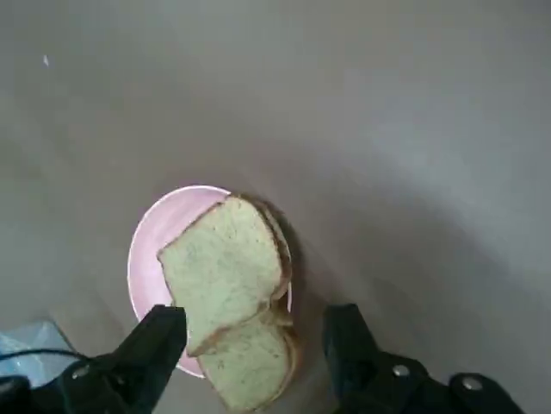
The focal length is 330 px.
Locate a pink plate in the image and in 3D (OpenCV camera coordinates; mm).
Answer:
(160,233), at (-134, 26, 379)

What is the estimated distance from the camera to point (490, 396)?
8.2 cm

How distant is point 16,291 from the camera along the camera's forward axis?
20.00 inches

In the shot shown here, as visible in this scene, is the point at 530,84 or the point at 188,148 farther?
the point at 188,148

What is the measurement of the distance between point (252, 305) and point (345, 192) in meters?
0.132

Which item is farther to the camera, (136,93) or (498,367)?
(136,93)

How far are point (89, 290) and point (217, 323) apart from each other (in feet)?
0.804

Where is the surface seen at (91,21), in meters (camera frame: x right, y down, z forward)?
(-0.244, -0.247, 0.431)

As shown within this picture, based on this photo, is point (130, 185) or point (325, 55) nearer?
point (325, 55)

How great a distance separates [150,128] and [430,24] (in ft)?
1.026

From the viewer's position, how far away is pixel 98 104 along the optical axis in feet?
1.410

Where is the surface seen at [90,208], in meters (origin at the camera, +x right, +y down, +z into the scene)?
(-0.250, -0.003, 0.441)

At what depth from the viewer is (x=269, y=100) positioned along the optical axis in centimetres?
33.8

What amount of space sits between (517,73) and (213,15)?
0.971 feet

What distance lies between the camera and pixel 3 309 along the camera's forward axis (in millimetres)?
524

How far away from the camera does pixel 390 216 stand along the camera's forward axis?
296 millimetres

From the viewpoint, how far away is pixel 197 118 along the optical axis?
1.220ft

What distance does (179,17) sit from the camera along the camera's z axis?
378mm
